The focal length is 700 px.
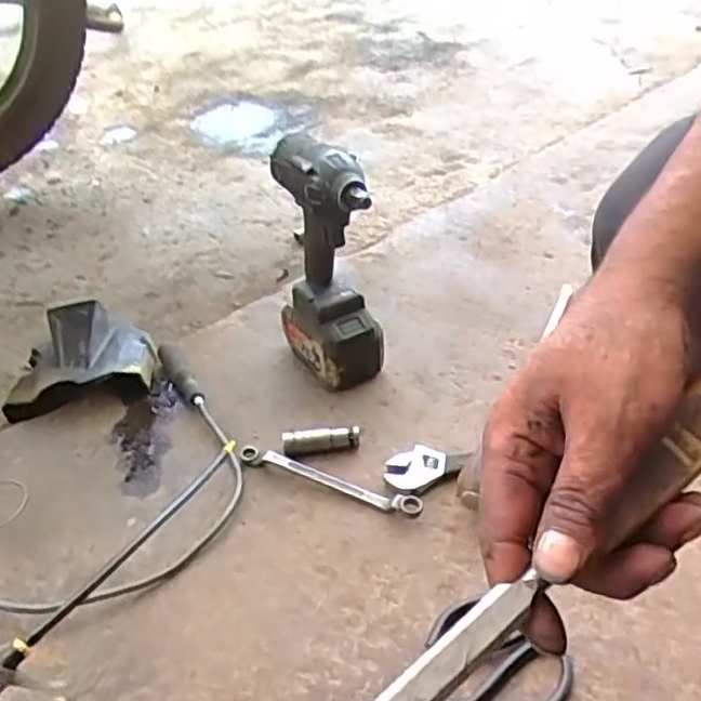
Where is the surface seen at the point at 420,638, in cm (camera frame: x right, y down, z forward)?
(5.5, 22.8, 55.7)

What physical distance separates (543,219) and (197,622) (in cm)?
78.2

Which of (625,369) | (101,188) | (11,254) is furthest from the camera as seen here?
(101,188)

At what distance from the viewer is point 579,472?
0.861 feet

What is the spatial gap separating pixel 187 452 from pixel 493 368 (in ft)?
1.16

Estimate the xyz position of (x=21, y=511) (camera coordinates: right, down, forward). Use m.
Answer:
(-0.317, 0.154, 0.676)

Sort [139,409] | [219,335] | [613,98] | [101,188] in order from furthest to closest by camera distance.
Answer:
[613,98]
[101,188]
[219,335]
[139,409]

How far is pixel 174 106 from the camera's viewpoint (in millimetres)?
1557

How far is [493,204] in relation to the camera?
3.658 ft

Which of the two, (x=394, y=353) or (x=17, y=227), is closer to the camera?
(x=394, y=353)

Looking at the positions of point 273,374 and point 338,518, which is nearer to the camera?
point 338,518

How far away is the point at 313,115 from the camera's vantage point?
149.5 cm

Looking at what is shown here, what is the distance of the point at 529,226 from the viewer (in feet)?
3.46

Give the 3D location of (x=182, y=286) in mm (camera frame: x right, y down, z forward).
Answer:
(-243, -93, 1015)

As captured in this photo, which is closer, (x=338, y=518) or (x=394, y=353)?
(x=338, y=518)

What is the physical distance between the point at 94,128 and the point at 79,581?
114.8cm

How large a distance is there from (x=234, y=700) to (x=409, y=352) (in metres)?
0.44

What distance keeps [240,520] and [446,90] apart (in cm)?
121.1

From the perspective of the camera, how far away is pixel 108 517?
2.215 ft

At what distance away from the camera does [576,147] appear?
1.30m

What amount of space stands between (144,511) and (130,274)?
0.48 meters

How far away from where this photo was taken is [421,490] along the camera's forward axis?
657 millimetres

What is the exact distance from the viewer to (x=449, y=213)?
1.10m
